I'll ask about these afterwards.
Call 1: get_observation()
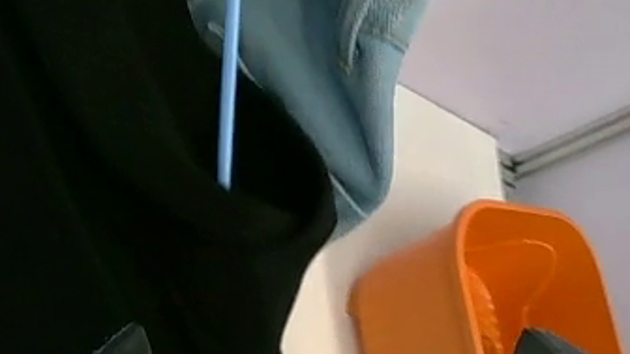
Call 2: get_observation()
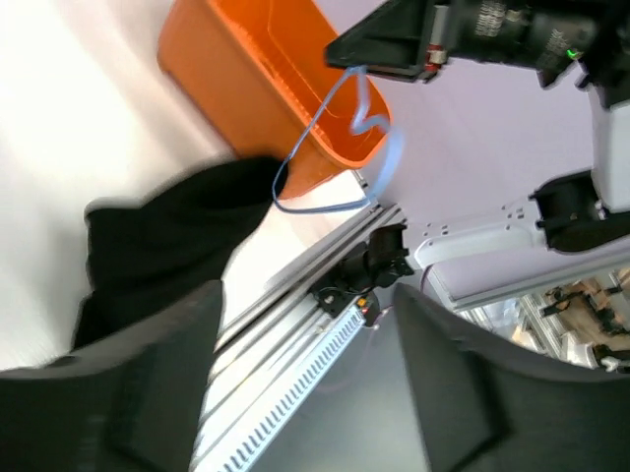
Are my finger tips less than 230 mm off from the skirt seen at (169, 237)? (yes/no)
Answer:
No.
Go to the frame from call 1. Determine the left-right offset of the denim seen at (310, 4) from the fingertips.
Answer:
16 mm to the left.
